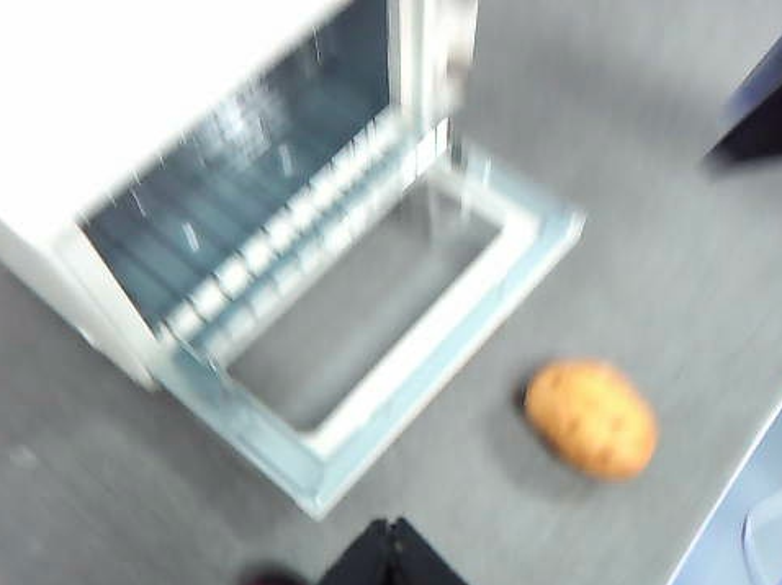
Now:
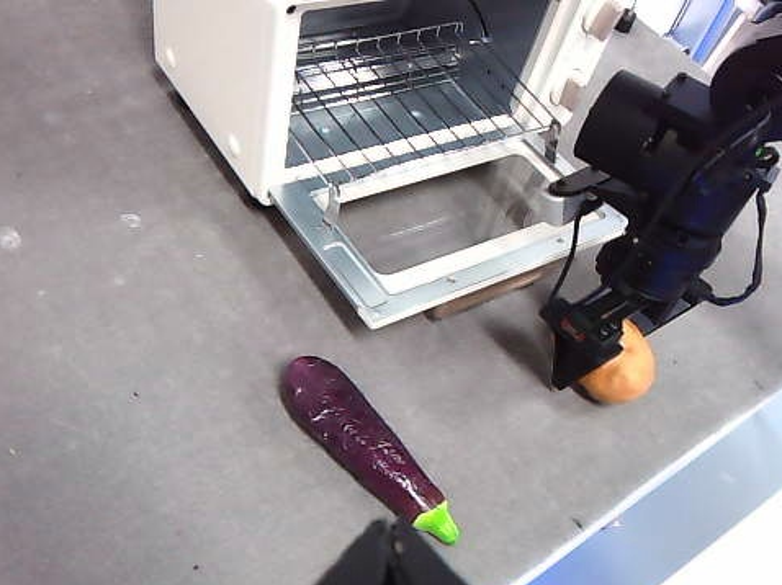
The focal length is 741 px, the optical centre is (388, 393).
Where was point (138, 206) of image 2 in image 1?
[25, 435]
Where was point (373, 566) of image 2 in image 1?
on the gripper
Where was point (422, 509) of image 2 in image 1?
out of view
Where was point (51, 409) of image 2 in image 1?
out of view
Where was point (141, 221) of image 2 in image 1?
[35, 454]
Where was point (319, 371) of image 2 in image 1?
out of view
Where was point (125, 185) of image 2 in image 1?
[2, 413]
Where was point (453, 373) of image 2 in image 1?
[429, 504]
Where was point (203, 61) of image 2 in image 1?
[13, 262]
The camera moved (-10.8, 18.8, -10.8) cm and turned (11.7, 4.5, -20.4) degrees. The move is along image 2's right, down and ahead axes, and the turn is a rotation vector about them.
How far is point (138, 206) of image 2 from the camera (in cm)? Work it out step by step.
In image 1: (25, 435)
Lens distortion: small
Corrected for the turn = (25, 435) rotated by (-11.7, -4.5, 20.4) degrees = (-74, 443)
Shift in y = 443 - 206 = 237 px
Pixels from centre = 443 - 393 = 50 px
Depth = (focal length * move down - pixels from centre * move ahead) / shift = (741 * 18.8 - 50 * (-10.8)) / 237 = (13930.8 - (-540)) / 237 = 14470.8 / 237 = 61.1 cm
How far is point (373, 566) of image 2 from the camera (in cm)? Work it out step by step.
In image 1: it moves with the camera, so can't triangulate
Depth by eye ~ 10.8 cm
